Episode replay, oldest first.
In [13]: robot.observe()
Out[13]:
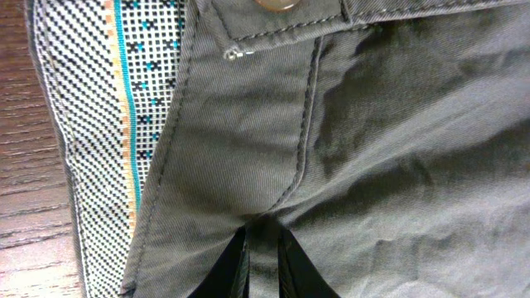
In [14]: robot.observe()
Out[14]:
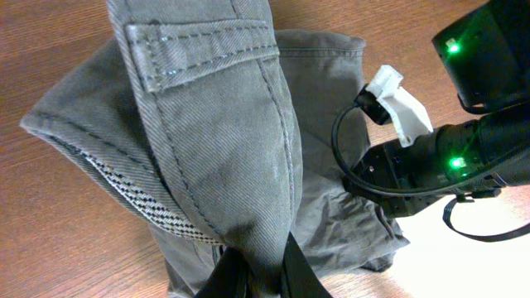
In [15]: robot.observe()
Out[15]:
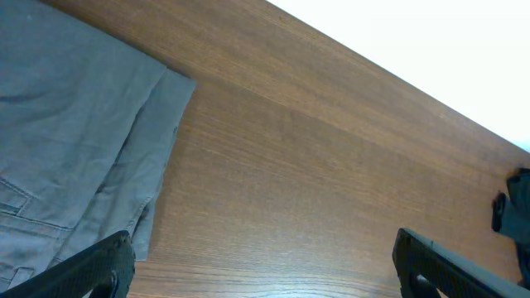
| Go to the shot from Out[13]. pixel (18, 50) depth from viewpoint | 7.1 centimeters |
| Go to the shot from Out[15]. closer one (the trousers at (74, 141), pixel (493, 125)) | The trousers at (74, 141) |
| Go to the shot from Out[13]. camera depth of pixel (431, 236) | 11.1 centimeters |
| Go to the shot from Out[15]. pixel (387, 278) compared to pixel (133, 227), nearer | Pixel (133, 227) |
